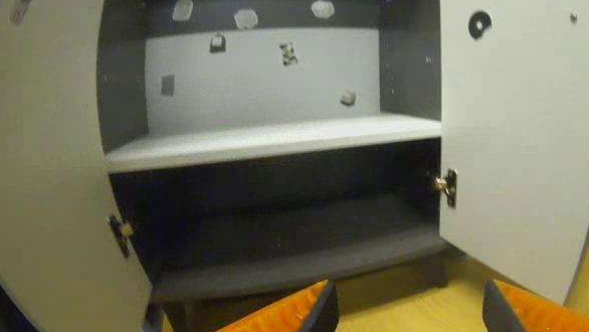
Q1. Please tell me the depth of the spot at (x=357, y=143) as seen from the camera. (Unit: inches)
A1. 15.6 inches

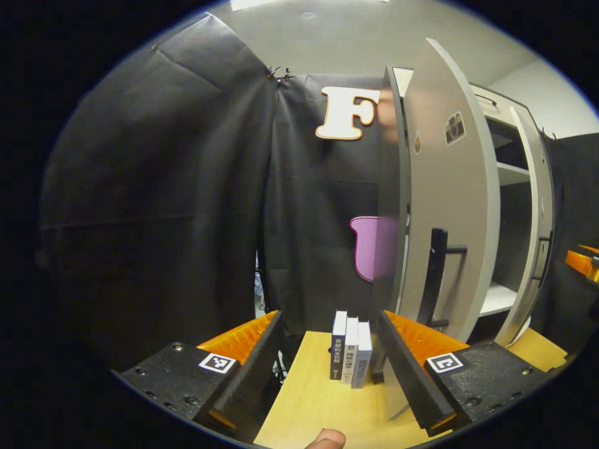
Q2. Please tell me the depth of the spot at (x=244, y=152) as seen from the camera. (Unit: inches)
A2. 21.9 inches

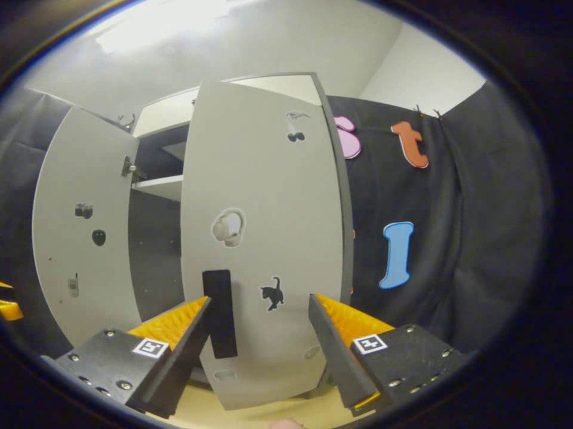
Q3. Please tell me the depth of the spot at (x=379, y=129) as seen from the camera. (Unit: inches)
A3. 27.7 inches

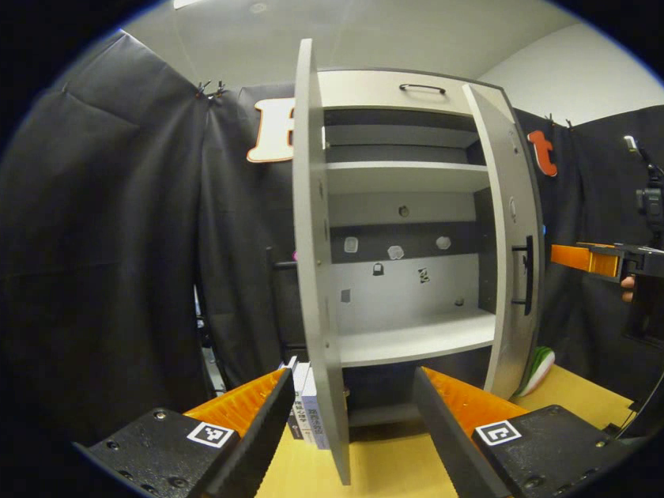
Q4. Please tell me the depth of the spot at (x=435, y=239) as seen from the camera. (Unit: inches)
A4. 28.4 inches

